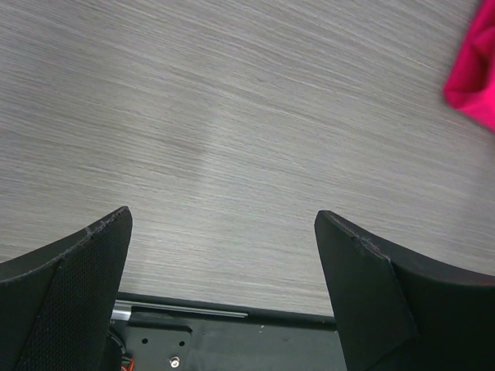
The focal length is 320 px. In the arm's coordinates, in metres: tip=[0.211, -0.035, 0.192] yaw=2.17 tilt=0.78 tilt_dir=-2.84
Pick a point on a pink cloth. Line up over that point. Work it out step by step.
Pink cloth: at (470, 84)
Spot straight below the gripper: (177, 170)
Gap right in the image ≈ 0.352 m
Gap up in the image ≈ 0.094 m
Image right, in the arm's axes = (cos(yaw), sin(yaw)) = (cos(2.17), sin(2.17)) = (-0.564, 0.826)
Image up, in the arm's axes = (-sin(yaw), cos(yaw)) = (-0.826, -0.564)
Move = gap right × image right + gap up × image up = 0.352 × (-0.564, 0.826) + 0.094 × (-0.826, -0.564) = (-0.276, 0.238) m
Goal = tip + move = (0.211, -0.035) + (-0.276, 0.238) = (-0.065, 0.203) m
Length of the move = √((-0.276)² + 0.238²) = 0.364 m
Lined up to begin with (within 0.02 m)? 0.364 ≥ 0.02, so no
